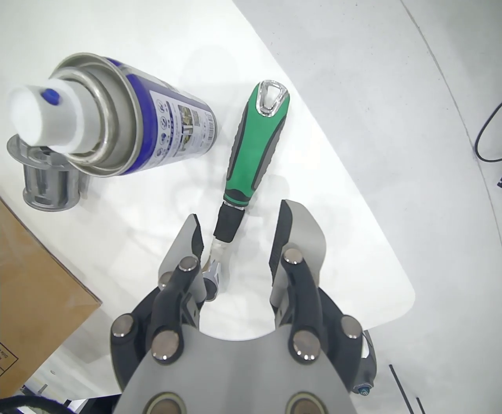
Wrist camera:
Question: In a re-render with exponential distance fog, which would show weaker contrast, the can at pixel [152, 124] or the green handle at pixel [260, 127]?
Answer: the green handle

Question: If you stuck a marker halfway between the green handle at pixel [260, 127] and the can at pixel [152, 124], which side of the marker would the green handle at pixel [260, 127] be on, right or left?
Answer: right

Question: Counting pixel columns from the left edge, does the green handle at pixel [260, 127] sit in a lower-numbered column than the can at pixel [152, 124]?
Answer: no

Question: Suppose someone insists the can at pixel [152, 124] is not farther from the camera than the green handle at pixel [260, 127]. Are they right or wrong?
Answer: right

